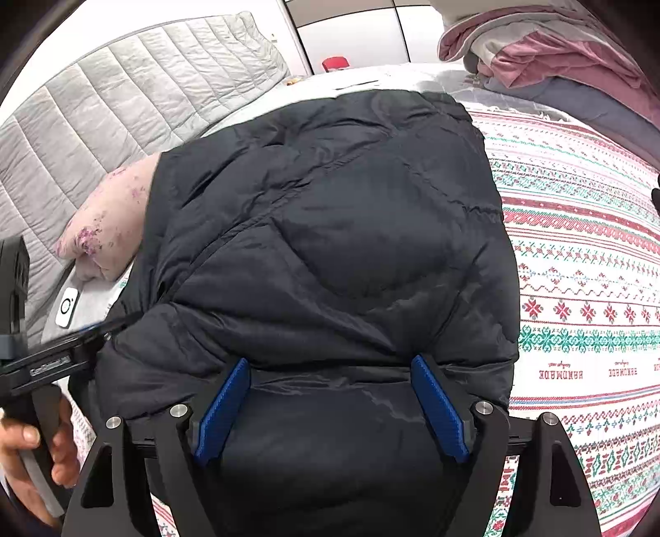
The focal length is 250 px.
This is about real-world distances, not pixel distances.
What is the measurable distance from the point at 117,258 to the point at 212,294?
1.320ft

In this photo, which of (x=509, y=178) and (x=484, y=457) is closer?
(x=484, y=457)

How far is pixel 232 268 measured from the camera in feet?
0.364

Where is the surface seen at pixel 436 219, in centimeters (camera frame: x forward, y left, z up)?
(10.9, -4.9, 3.2)

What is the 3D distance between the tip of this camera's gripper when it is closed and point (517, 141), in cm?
39.4

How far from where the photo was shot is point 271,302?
109mm

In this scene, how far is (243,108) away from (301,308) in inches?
45.83

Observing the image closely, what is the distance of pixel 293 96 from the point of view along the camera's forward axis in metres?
0.765

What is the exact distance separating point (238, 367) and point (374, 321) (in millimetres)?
61

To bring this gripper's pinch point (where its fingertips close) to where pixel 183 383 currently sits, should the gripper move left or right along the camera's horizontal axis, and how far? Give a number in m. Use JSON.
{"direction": "left", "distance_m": 0.081}

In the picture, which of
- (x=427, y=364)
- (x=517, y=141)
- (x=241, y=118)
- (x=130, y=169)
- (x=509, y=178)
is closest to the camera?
(x=427, y=364)

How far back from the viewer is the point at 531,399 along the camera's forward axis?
0.106 meters

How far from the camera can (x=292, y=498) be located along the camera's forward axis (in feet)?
0.246

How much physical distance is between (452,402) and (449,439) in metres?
0.013

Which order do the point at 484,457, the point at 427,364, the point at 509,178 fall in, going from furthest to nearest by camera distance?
1. the point at 509,178
2. the point at 427,364
3. the point at 484,457

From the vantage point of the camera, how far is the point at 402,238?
0.342 feet

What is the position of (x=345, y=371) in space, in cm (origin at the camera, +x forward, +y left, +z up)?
(12.0, -0.7, -3.9)

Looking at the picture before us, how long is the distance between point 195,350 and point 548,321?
8.64 inches

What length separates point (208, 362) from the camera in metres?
0.117

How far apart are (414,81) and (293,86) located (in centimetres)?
71.1

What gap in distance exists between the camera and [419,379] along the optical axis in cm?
9.4

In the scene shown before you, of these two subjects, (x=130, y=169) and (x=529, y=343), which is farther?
(x=130, y=169)

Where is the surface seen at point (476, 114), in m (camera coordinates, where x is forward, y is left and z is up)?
(0.331, -0.270, 0.325)

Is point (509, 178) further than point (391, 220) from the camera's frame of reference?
Yes

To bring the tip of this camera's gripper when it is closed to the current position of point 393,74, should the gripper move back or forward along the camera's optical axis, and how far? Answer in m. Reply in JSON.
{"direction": "forward", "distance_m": 0.559}

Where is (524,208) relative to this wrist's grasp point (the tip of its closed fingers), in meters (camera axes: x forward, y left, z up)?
(0.051, -0.183, 0.113)

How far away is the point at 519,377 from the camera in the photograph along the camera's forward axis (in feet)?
0.385
